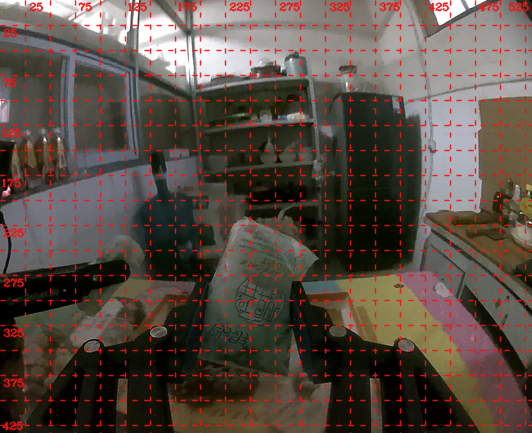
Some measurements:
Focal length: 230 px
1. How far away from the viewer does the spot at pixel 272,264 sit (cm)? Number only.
12
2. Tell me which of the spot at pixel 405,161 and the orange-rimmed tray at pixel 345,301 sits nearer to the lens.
orange-rimmed tray at pixel 345,301
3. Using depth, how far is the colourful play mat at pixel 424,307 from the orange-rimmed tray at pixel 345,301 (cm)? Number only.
14
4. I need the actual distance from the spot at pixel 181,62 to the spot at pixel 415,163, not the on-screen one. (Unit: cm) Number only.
235
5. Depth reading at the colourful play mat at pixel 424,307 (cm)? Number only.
29
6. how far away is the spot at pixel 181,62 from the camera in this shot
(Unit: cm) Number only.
183
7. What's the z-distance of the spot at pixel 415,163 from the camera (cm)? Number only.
164
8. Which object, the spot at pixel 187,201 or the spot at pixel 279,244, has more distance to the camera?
spot at pixel 187,201
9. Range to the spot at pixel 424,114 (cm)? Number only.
143
